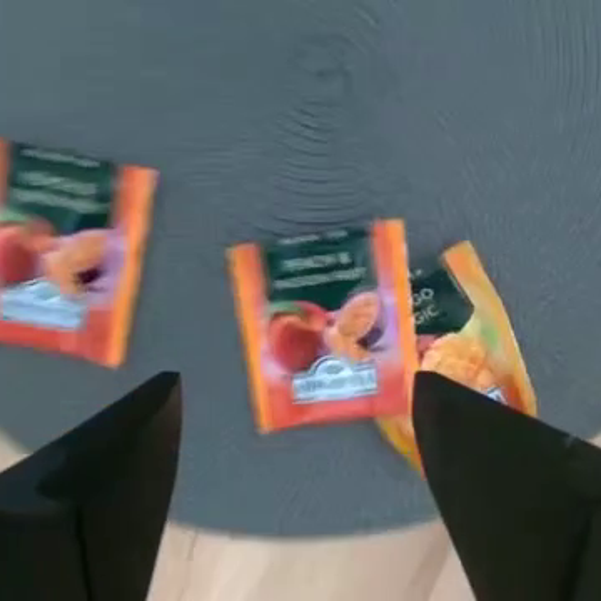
Q1. For my lab report, what is the width of the orange peach tea sachet seen at (319,282)?
a: 5 in
b: 10 in
c: 20 in
d: 3 in
A1. d

Q2. distance from camera to the orange peach tea sachet seen at (319,282)?
a: 8 in
b: 29 in
c: 19 in
d: 13 in
A2. a

